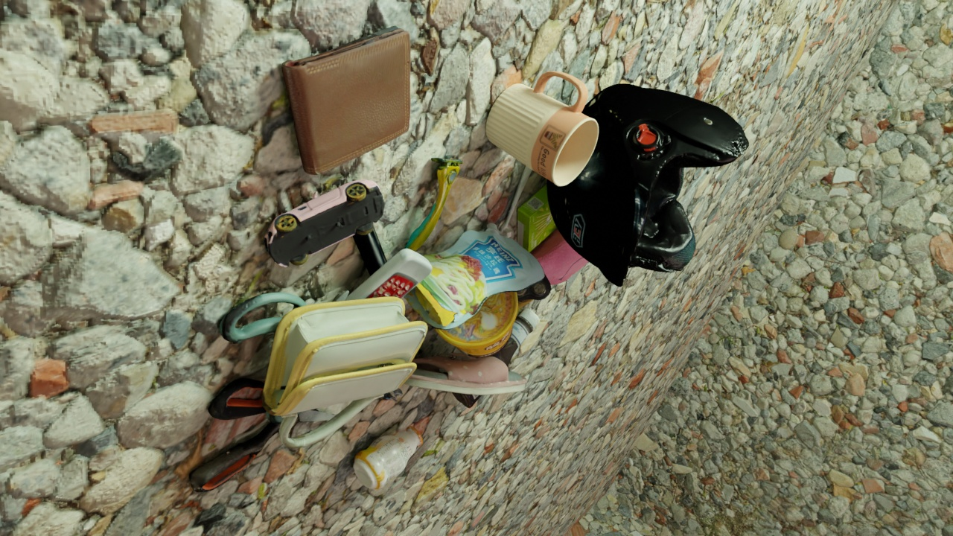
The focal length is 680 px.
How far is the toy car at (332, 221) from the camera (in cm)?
65.0
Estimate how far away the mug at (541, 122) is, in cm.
78.6
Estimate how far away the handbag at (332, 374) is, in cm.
73.7
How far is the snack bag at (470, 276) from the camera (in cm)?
85.5
